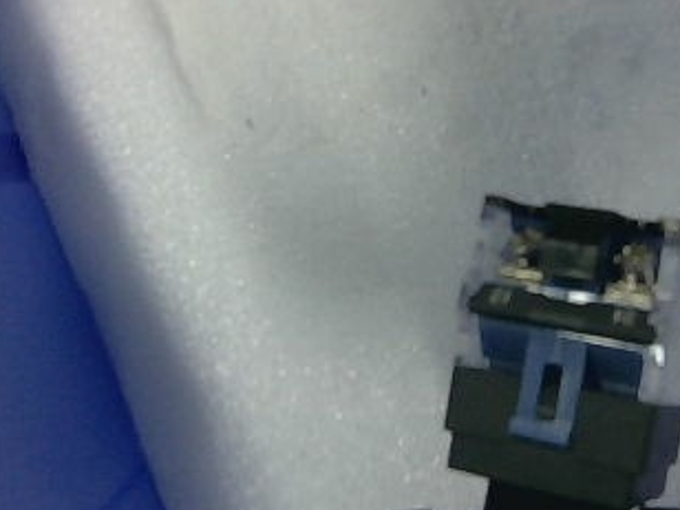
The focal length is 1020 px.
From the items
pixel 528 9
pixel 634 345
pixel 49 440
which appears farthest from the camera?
pixel 528 9

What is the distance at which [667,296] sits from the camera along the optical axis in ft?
0.440

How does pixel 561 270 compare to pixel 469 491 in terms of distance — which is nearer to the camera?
pixel 561 270

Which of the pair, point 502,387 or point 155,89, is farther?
point 155,89

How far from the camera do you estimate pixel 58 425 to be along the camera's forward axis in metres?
0.210

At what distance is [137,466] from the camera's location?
237 mm

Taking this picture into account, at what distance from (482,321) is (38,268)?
0.401 feet

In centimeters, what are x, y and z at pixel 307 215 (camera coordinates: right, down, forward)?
(-0.7, -0.9, 23.4)

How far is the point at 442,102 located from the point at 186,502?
0.108 metres

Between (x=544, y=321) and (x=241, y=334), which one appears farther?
(x=241, y=334)

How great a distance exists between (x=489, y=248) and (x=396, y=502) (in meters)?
0.110

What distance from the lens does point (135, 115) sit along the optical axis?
0.776 feet

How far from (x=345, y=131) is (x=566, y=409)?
0.114m

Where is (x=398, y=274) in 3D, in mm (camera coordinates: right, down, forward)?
(13, 5, 234)

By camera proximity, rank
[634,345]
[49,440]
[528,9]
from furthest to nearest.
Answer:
[528,9], [49,440], [634,345]

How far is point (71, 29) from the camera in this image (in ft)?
0.776

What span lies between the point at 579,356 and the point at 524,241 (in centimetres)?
1.9

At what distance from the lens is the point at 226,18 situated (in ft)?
0.767

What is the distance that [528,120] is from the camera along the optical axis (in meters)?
0.230

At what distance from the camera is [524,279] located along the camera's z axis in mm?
139

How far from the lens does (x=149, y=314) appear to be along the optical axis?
23.8cm

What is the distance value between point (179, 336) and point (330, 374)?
35mm

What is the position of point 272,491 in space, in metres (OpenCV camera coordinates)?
(-0.015, 0.054, 0.239)
